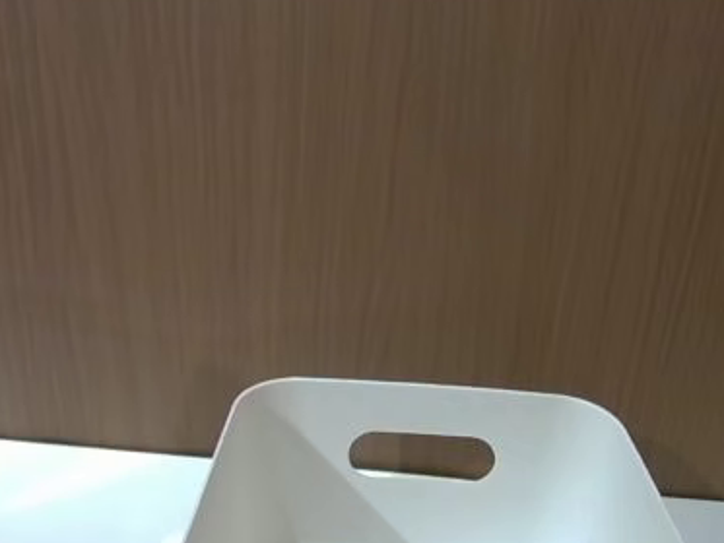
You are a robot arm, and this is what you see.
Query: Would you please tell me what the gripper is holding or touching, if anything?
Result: Nothing visible; no gripper in view
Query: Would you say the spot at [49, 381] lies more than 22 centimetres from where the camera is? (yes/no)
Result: yes
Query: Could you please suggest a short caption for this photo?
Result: White bin against a wood-grain panel
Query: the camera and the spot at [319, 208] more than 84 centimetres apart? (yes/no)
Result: no
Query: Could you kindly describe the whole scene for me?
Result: A white, open-topped container with rounded corners and an oval handle cutout sits on a white surface, with only its upper part in view. Behind it, a brown panel with vertical wood grain fills most of the picture.
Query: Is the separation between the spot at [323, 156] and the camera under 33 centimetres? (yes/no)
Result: no
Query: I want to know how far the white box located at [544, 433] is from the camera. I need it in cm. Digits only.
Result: 39
